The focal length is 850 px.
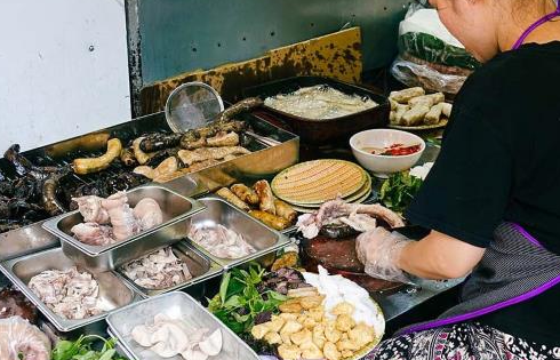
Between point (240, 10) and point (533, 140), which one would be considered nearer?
point (533, 140)

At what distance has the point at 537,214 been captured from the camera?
7.12 ft

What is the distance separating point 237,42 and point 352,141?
895mm

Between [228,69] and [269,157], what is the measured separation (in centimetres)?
87

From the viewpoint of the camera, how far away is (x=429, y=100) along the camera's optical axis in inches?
160

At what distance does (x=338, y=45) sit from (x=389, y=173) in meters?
1.25

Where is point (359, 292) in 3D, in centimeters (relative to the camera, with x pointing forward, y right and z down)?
(257, 24, 34)

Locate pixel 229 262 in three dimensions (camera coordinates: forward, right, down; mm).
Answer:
(2709, -163, 262)

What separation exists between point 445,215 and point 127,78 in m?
2.07

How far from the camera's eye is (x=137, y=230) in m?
2.80

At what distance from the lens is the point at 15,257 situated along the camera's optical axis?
8.92ft

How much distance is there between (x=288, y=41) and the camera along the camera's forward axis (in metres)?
4.37

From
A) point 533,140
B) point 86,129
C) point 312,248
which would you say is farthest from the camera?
point 86,129

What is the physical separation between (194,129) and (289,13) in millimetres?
1061

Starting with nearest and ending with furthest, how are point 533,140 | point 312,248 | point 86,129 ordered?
point 533,140, point 312,248, point 86,129

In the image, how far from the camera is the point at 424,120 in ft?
13.0

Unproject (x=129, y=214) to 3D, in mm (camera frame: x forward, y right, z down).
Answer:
(2801, -498, 113)

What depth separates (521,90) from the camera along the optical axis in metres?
2.00

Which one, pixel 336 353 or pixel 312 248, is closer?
pixel 336 353

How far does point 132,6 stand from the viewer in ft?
12.0

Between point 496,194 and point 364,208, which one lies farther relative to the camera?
point 364,208

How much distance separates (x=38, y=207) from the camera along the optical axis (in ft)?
9.55

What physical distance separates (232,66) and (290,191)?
1.08 metres
